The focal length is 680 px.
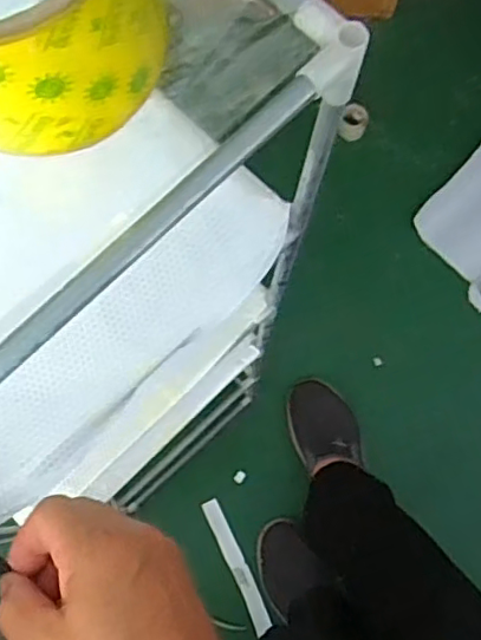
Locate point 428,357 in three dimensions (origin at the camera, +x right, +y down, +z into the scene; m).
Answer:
(0.329, 0.067, 1.195)

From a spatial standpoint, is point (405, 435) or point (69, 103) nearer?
point (69, 103)

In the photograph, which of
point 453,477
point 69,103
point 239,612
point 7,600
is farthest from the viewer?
point 453,477

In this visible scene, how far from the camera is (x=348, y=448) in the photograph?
1051 mm

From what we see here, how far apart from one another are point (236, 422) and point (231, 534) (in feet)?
0.59

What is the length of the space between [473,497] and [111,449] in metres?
0.80

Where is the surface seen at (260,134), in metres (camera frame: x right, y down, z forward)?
(0.007, -0.065, 0.245)

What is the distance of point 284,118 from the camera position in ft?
0.81

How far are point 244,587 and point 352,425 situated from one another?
30.8cm

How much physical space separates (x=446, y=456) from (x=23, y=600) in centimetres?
96.5

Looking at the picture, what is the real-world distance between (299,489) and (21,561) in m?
0.78

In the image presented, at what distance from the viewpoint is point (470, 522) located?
1.13m

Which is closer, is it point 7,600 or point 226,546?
point 7,600

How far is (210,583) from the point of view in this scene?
1.05 metres

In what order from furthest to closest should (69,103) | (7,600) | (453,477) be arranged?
1. (453,477)
2. (7,600)
3. (69,103)

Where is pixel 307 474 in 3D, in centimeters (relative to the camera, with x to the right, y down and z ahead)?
(10.8, 24.7, 107.3)

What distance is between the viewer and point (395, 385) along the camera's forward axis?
119.6 centimetres

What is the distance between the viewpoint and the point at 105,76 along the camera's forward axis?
22.4cm

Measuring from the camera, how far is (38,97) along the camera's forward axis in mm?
217

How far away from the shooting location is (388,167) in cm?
127.3

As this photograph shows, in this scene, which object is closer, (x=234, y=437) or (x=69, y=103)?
(x=69, y=103)

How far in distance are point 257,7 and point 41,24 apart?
94mm

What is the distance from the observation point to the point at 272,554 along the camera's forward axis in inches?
41.72
